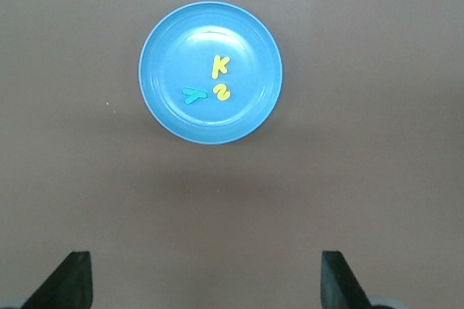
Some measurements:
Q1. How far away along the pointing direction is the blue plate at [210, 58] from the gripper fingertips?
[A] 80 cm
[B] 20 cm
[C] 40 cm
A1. [C]

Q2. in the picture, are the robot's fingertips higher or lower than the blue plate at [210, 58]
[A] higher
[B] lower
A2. [B]

